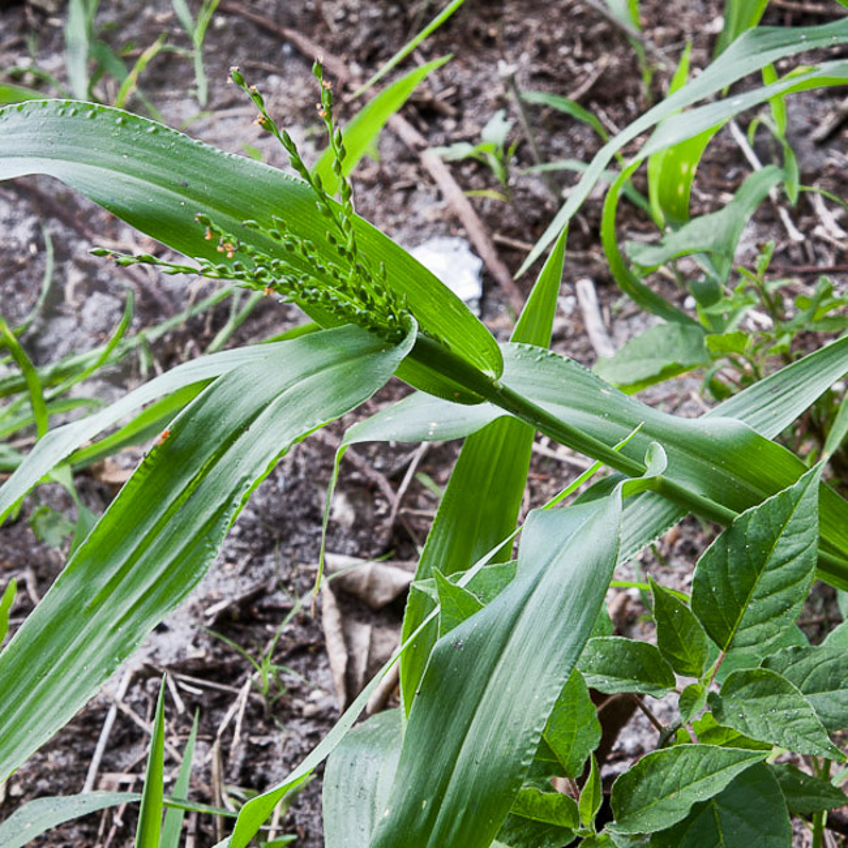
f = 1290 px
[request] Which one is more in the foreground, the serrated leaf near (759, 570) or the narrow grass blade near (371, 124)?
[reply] The serrated leaf.
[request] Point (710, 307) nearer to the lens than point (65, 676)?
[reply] No
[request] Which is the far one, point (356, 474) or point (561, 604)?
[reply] Point (356, 474) is farther.
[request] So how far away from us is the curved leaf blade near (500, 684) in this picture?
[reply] That's 32.7 centimeters.
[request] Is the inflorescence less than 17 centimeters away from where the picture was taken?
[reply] No
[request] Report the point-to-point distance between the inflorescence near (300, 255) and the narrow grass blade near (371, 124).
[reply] About 14.5 centimeters.
